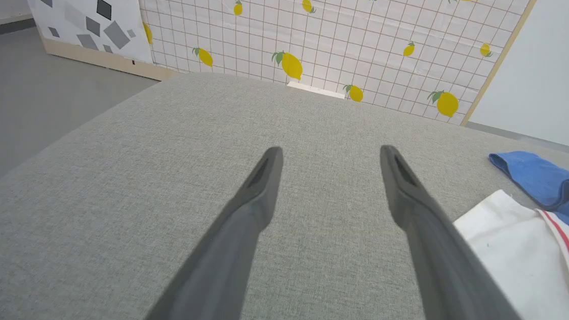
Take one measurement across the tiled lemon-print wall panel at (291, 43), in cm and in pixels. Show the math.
Actual span ≈ 123.6 cm
Opposite edges: (152, 43), (510, 43)
Apparent span = 510 − 152 = 358 px
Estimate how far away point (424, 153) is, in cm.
30.6
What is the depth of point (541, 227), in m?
0.211
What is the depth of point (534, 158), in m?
0.318
